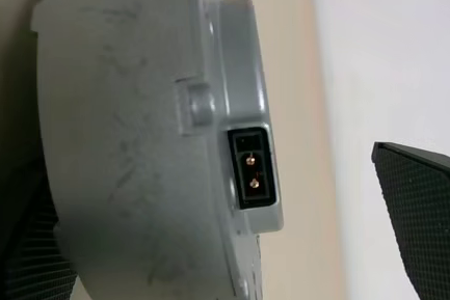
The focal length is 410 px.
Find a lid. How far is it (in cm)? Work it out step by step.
Pixel: (151, 133)
Edge pixels: (44, 147), (269, 115)
Size in pixels = √((269 - 44)² + (147 - 115)²) = 227 px
Actual size ≈ 3.8 cm
Distance = focal length · actual size / size in pixels = 410 · 3.8 / 227 = 6.9 cm
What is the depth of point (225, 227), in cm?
6.8
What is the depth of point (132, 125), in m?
0.065
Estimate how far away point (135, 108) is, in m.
0.065
